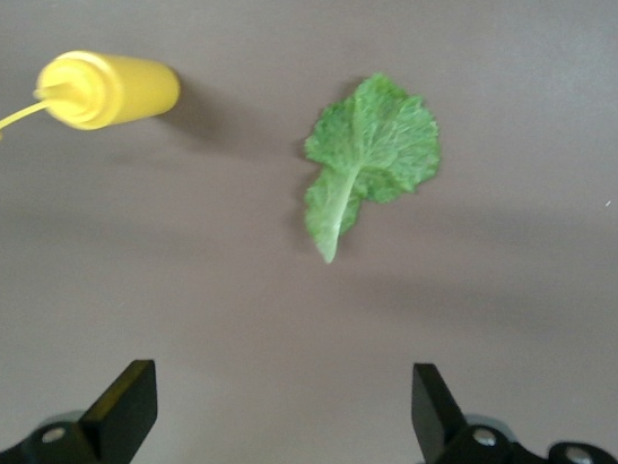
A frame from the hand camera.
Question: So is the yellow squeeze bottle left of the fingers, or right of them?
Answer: left

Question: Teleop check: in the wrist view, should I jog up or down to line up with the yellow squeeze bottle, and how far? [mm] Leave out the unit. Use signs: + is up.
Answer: 122

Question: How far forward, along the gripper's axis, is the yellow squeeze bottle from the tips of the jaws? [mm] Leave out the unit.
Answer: 112

